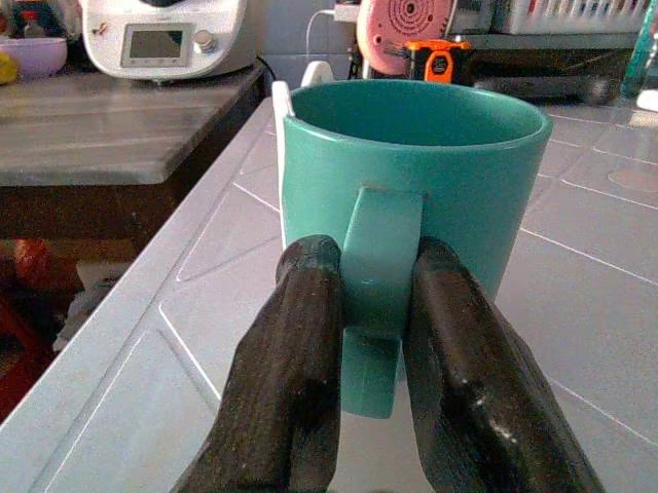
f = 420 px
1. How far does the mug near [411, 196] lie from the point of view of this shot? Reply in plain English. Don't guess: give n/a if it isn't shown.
Looks like 0.095 meters.
